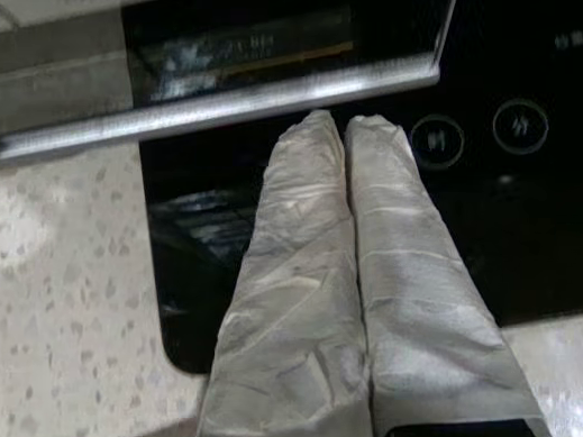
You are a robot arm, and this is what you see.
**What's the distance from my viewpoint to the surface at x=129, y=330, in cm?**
It's roughly 17.5 centimeters from the lens.

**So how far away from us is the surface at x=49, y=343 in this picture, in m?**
The surface at x=49, y=343 sits about 0.176 meters away.

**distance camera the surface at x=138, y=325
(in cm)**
Looks like 17.5 centimeters.

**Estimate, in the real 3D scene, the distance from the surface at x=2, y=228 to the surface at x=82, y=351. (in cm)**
3.7 centimeters or so.

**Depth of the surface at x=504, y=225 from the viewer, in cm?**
16.7 centimeters.

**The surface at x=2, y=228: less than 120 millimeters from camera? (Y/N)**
N

